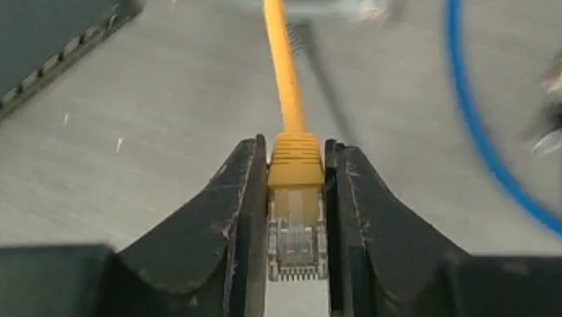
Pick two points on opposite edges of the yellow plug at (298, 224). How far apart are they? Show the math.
Actual span ≈ 3.4 cm
Endpoints: (298, 134), (298, 278)
Span in pixels = 278 - 134 = 144 px
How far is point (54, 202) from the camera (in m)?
0.33
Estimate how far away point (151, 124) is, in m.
0.32
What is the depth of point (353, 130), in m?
0.30
